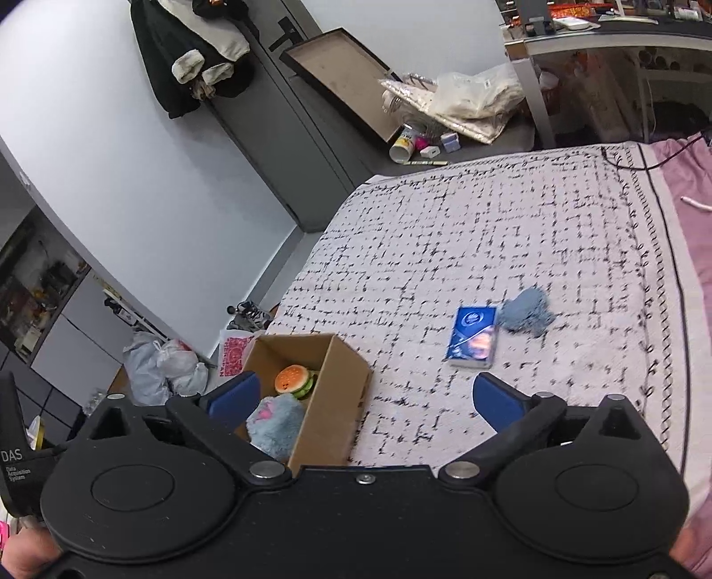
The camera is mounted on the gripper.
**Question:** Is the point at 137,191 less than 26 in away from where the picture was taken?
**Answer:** no

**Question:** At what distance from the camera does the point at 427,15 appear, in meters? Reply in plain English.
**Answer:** From where the picture was taken, the point at 427,15 is about 0.747 m away.

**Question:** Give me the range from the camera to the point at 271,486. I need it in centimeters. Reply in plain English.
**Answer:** Along the camera's viewing axis, the point at 271,486 is 5.1 cm out.

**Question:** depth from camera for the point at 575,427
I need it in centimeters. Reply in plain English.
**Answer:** In camera coordinates, the point at 575,427 has a depth of 7.4 cm.

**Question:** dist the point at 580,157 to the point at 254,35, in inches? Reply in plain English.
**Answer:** Between the point at 580,157 and the point at 254,35, the distance is 48.6 in.

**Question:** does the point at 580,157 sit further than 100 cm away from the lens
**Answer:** no

